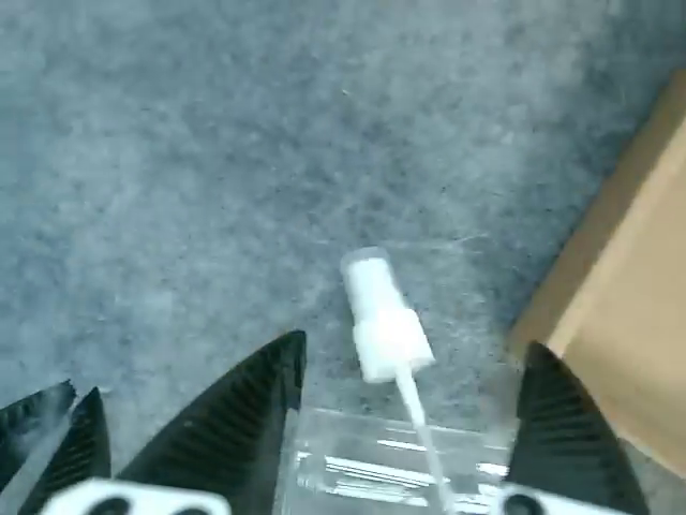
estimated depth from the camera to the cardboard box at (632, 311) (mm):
166
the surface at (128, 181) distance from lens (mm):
191
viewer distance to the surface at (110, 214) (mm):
193
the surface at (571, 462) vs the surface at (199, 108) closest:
surface at (571, 462)
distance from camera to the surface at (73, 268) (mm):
196
